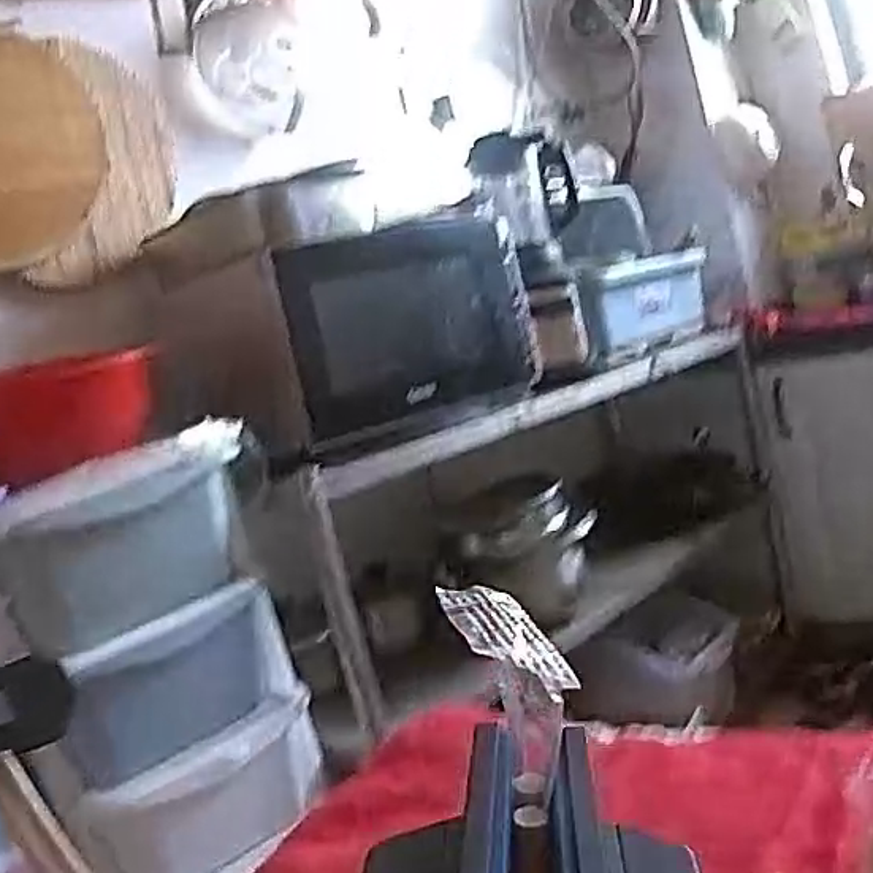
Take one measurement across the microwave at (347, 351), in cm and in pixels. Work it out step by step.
Physical size ≈ 26.6 cm
Opposite edges: (327, 238), (364, 445)
Apparent size = √((364 - 327)² + (445 - 238)²) = 210 px
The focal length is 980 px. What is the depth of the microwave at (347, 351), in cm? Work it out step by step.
Depth = focal length · physical size / apparent size = 980 · 26.6 / 210 = 124.1 cm
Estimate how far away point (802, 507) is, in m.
2.037
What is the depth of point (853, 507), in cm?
196.3
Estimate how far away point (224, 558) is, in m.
1.072
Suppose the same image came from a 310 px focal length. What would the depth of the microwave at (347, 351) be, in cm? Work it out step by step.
Depth = focal length · physical size / apparent size = 310 · 26.6 / 210 = 39.3 cm
